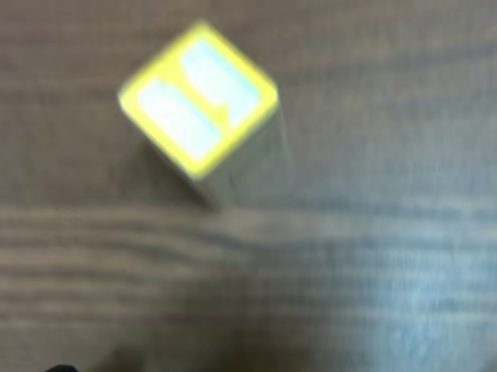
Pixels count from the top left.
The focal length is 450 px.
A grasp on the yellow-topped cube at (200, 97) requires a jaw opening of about 3.8cm.
